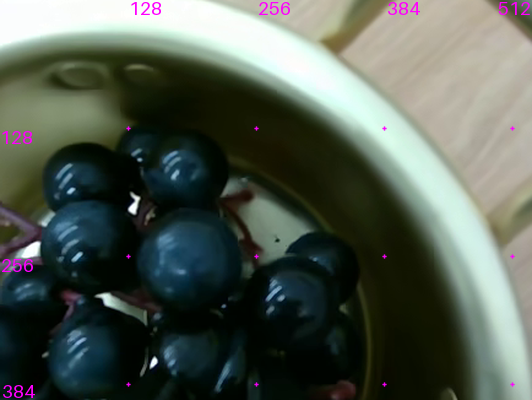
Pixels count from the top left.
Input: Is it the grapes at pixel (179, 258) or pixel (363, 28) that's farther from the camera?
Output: pixel (363, 28)
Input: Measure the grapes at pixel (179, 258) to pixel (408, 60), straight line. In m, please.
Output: 0.108 meters
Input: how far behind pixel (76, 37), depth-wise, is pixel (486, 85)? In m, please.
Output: 0.062 meters
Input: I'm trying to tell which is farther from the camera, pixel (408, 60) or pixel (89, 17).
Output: pixel (408, 60)
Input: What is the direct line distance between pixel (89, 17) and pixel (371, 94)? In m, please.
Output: 0.055 meters
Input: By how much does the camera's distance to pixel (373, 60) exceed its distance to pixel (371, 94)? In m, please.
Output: 0.073 meters
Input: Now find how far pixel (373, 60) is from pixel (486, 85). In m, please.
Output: 0.038 meters
